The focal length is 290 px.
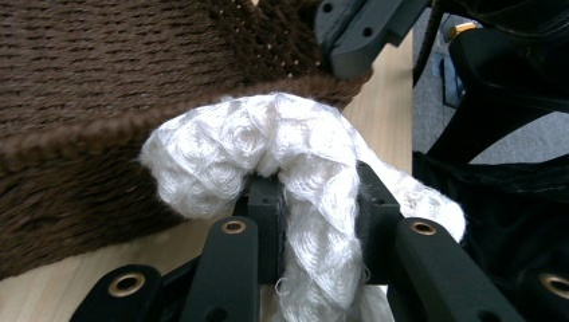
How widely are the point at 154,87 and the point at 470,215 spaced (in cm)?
31.1

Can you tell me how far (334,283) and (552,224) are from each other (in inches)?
11.41

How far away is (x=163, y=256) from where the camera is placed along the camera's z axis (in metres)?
0.178

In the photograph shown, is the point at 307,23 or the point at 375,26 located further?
the point at 307,23

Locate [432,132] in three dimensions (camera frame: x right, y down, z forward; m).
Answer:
(0.543, -0.106, 1.065)

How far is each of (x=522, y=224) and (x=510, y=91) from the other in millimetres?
125

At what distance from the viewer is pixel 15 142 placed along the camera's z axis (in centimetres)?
10.0

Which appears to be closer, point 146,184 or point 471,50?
point 146,184

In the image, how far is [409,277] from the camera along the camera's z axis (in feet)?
0.198

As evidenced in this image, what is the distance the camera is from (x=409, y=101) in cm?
28.3

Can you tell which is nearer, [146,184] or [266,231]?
[266,231]

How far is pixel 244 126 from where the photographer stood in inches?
3.16

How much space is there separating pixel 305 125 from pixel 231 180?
0.090ft

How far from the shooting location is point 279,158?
3.16 inches

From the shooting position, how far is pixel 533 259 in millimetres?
246

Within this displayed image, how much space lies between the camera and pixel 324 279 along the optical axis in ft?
0.238

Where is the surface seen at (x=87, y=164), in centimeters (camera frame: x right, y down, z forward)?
(-8.1, 0.1, 11.9)
